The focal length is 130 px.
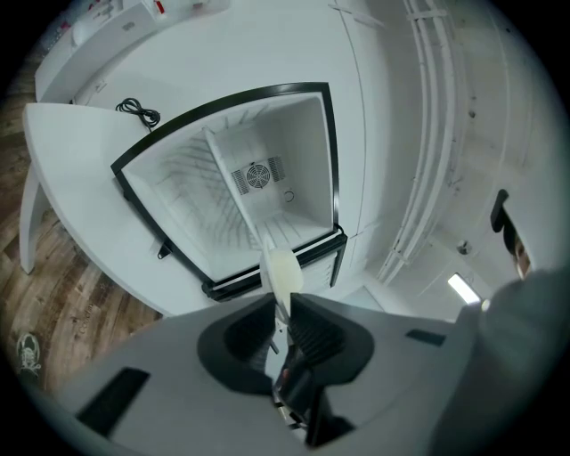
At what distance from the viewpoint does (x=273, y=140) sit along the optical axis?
15.76 inches

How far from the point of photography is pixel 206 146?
34.0 cm

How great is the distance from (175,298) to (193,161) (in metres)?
0.388

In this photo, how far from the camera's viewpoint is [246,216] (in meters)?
0.343

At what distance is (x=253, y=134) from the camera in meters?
0.368

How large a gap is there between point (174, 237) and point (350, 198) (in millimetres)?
1465

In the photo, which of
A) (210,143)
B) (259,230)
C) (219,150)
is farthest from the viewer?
(259,230)

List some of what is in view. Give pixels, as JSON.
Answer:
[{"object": "white counter", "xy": [80, 169]}]

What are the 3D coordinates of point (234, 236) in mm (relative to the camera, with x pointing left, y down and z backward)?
(192, 35, -499)

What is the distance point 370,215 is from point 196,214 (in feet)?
6.281

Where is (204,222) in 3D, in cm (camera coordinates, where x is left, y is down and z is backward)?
(29.0, -1.9, -44.4)

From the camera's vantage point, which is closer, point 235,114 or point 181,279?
point 235,114

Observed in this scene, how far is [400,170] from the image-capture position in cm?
134.6

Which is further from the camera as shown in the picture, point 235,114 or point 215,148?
point 215,148

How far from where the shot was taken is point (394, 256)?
1.832 m

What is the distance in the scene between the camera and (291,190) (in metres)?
0.527

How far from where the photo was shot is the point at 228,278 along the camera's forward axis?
1.240 feet

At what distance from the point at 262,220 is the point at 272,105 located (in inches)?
15.62
